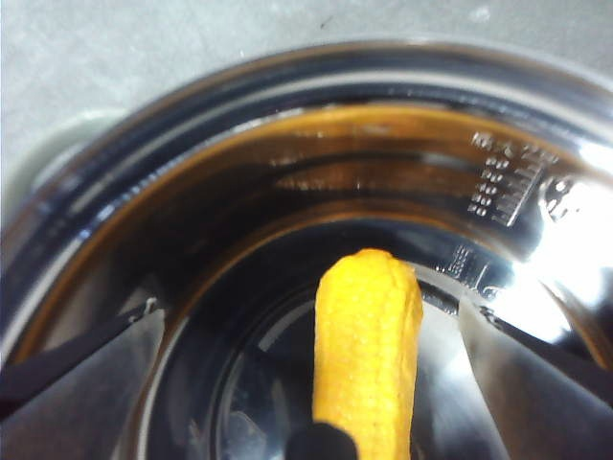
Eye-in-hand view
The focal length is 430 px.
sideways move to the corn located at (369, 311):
right by 2.0 centimetres
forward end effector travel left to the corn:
1.8 centimetres
